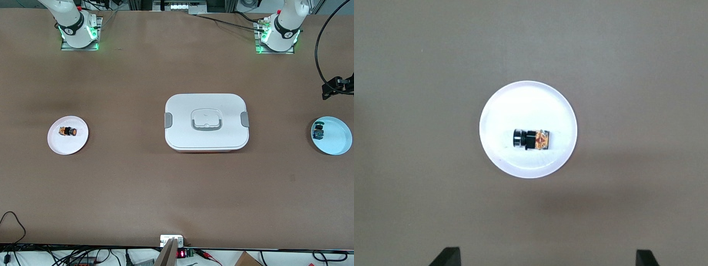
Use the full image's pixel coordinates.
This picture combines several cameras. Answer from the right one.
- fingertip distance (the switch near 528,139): 16 inches
